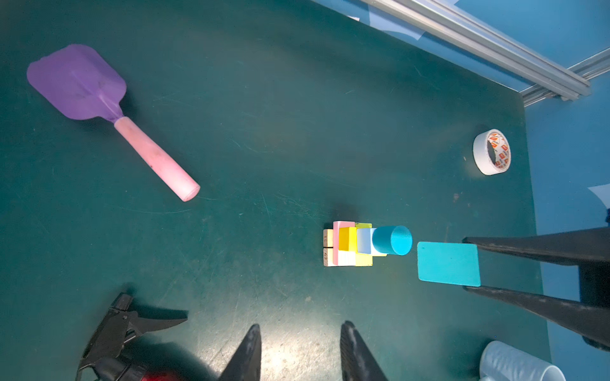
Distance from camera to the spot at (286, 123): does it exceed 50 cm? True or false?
false
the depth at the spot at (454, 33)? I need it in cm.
38.3 cm
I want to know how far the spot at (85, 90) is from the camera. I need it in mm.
223 mm
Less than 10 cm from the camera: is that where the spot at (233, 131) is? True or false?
false
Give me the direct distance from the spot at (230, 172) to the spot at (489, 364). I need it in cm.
57.0 cm
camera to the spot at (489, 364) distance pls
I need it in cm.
40.7 cm
